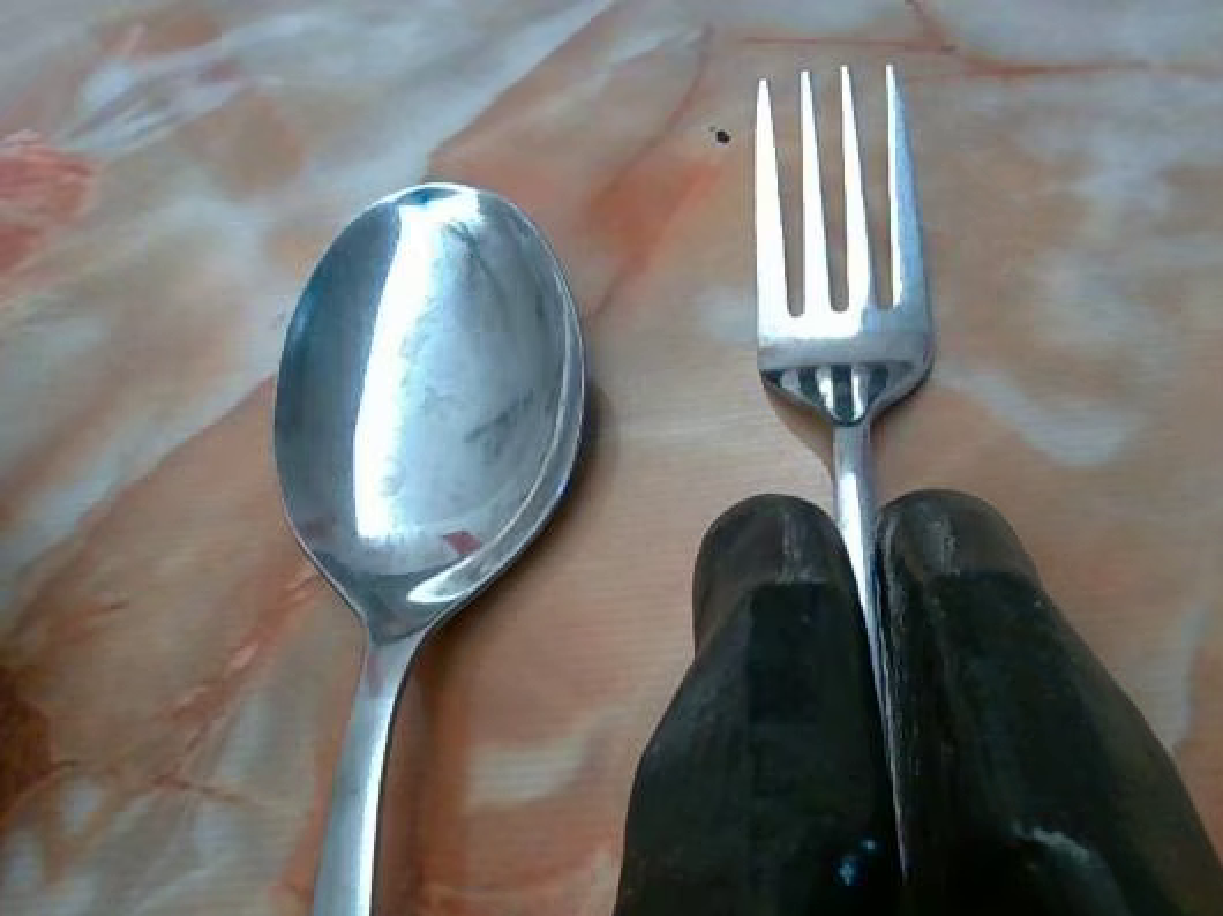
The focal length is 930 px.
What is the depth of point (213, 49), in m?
0.189
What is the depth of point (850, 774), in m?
0.063
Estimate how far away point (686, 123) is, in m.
0.148
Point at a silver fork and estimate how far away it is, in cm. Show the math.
Location: (848, 358)
Opposite edges: (762, 374), (926, 371)
Size in the image = √((926 - 762)² + (374 - 371)²) = 164 px
Actual size ≈ 2.1 cm
Distance from the camera = focal length × actual size / size in the image = 930 × 2.1 / 164 = 11.9 cm
